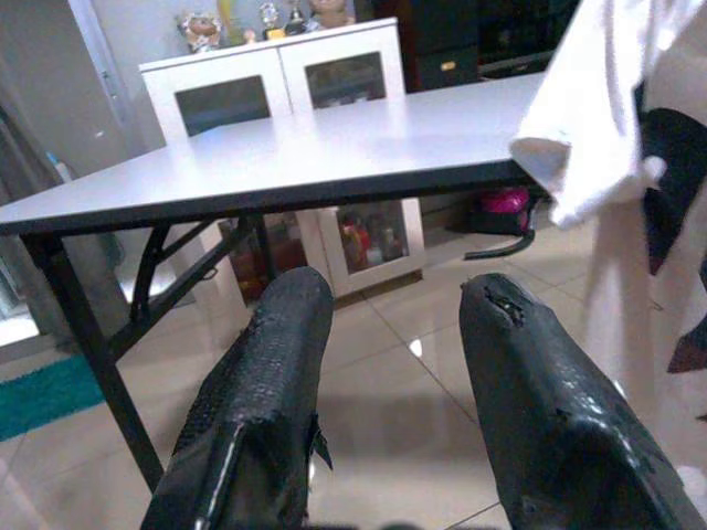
the depth at the surface at (584, 144)?
Options: 31.1 centimetres | 50.6 centimetres
31.1 centimetres
Please tell me the depth of the surface at (147, 69) as seen from the camera.
Options: 51.2 centimetres | 112.4 centimetres
112.4 centimetres
Estimate the camera's range to the surface at (640, 78).
Options: 63.6 centimetres | 30.5 centimetres | 14.6 centimetres | 132.6 centimetres
30.5 centimetres
Which is nearest the camera out of the surface at (280, 17) and the surface at (149, 306)?
Options: the surface at (149, 306) | the surface at (280, 17)
the surface at (149, 306)
Which is the more distant of the surface at (616, 123) and the surface at (529, 350)?
Options: the surface at (616, 123) | the surface at (529, 350)
the surface at (616, 123)
I need the actual distance from the surface at (584, 144) to the surface at (147, 69), not the on-screen one.
Options: 70.2 centimetres | 26.7 centimetres | 43.3 centimetres | 113.9 centimetres
113.9 centimetres
